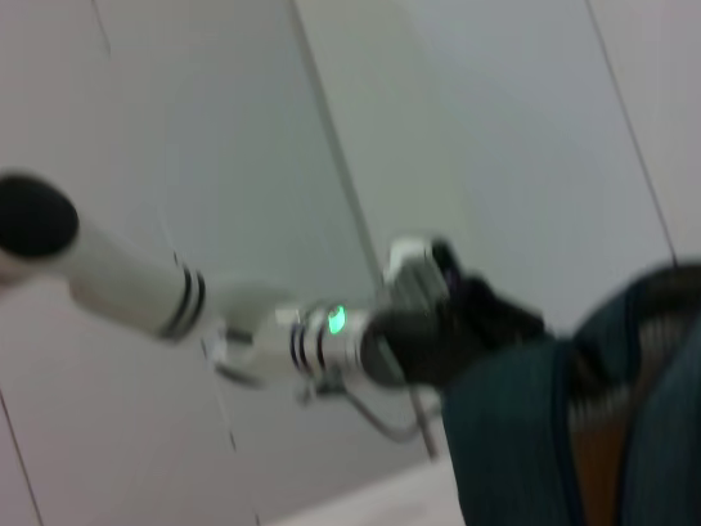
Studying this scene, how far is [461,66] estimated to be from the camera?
40.26 inches

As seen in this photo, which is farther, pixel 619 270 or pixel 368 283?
pixel 368 283

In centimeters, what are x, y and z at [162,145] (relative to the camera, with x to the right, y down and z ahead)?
(-34.7, -21.7, 144.9)

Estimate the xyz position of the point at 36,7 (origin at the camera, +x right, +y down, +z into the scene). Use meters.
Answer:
(-0.562, -0.459, 1.413)

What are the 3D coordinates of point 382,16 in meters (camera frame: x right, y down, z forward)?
(0.049, -0.375, 1.179)

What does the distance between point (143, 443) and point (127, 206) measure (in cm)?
44.1

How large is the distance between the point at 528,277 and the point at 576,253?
11.4 cm

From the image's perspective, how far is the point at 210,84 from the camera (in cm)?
147.0

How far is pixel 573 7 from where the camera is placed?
80.0cm

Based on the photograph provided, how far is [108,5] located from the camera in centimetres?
144.1

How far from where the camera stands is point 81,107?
1422mm

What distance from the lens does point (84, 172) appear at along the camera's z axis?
141.9cm

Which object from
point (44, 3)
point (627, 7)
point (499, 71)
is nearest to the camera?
point (627, 7)

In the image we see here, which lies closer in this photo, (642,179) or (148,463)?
(642,179)

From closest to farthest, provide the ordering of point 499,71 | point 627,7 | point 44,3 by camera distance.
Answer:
point 627,7
point 499,71
point 44,3

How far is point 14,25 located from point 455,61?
0.840m

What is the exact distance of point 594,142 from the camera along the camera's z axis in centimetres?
82.9

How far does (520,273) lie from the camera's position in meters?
1.036

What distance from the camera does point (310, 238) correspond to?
58.48 inches

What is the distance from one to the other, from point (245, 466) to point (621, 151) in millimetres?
983

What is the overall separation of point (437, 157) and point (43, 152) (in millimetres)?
724

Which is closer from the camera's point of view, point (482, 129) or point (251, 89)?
point (482, 129)

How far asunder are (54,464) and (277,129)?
2.433 ft
